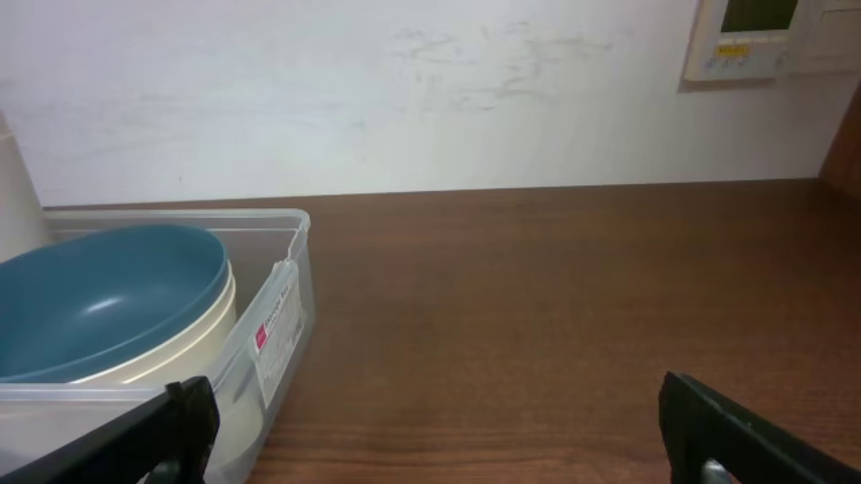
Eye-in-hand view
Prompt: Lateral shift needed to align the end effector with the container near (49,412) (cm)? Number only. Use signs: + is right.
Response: -17.1

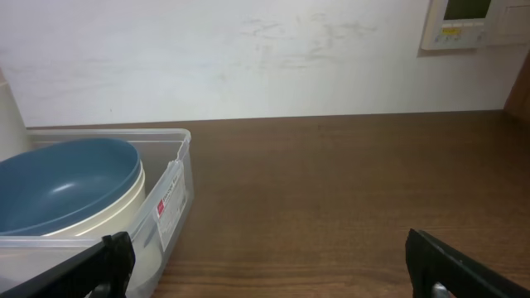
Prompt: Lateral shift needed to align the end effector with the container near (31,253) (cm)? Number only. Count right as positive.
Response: -17.0

